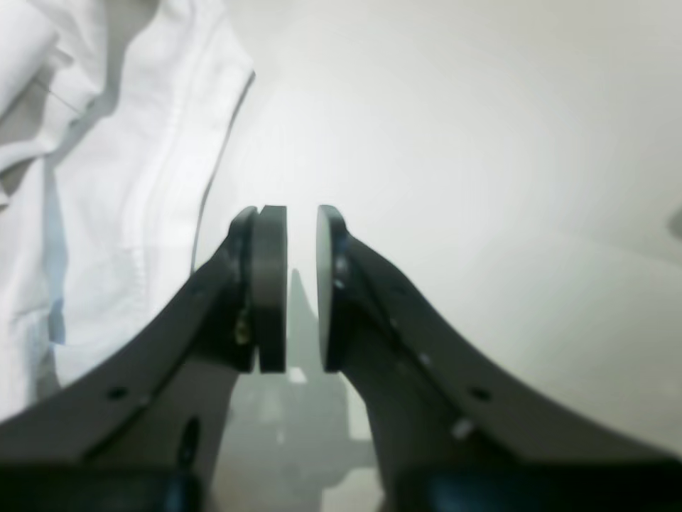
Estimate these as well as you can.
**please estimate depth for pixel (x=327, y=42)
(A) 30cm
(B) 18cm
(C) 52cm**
(B) 18cm

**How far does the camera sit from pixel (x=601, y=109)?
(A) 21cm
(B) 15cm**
(A) 21cm

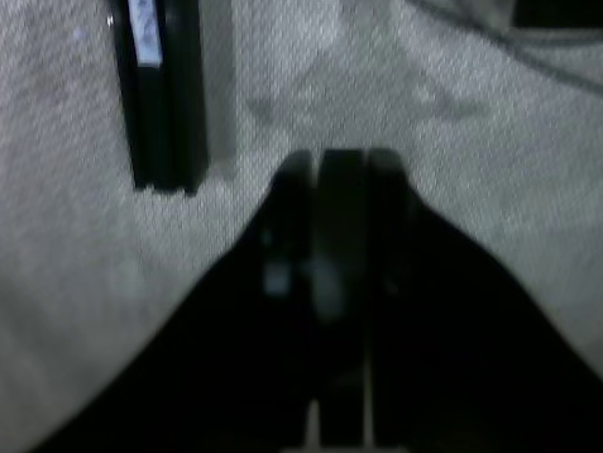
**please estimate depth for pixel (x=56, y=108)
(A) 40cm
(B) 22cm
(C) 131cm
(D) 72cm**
(D) 72cm

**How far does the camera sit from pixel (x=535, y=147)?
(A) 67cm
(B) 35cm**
(A) 67cm

